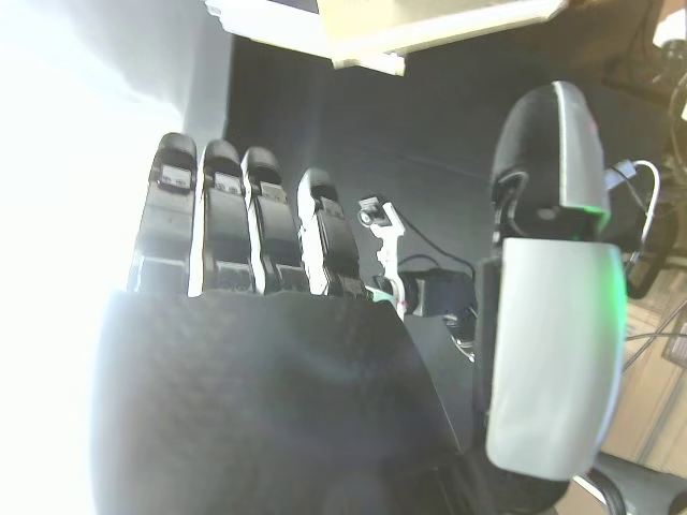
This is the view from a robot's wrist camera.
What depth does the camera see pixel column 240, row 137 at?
73.0 centimetres.
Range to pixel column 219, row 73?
61.7 centimetres.
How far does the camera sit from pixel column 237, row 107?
71.0 centimetres.
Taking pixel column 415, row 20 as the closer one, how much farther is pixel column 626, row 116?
52.7 centimetres.
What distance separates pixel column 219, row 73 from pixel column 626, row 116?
85.8 centimetres.
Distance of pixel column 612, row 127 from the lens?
78.3 centimetres.
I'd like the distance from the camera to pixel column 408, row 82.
76.0 centimetres.
